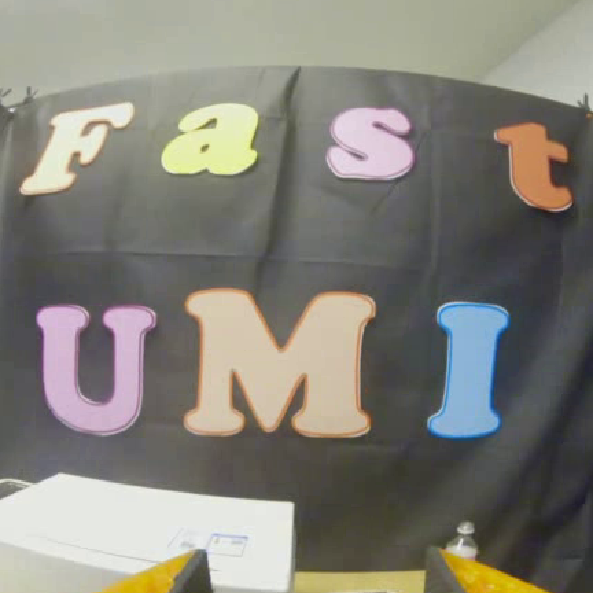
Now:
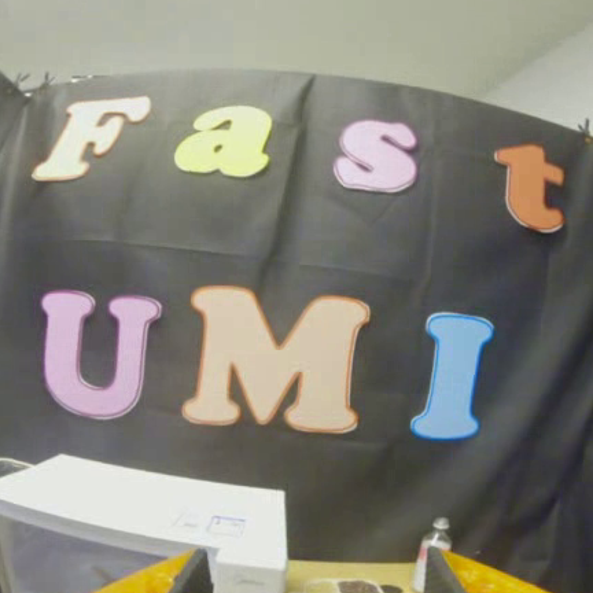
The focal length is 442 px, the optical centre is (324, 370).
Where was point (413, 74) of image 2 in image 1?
[408, 61]
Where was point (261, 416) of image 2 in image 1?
[267, 423]
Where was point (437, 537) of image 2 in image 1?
[461, 542]
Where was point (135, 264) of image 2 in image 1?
[127, 272]
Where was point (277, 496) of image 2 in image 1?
[285, 508]
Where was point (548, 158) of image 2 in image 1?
[550, 135]
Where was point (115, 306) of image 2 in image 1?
[110, 318]
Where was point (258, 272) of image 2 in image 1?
[254, 272]
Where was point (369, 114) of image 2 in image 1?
[360, 102]
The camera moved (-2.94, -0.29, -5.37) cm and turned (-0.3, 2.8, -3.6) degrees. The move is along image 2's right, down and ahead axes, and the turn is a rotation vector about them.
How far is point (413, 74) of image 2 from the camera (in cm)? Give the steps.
Same point in image 1: (408, 61)
Lens distortion: too large to triangulate
Depth by eye ≈ 211.2 cm
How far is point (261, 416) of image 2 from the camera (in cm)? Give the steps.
Same point in image 1: (267, 423)
Lens distortion: too large to triangulate
Depth by eye ≈ 92.6 cm
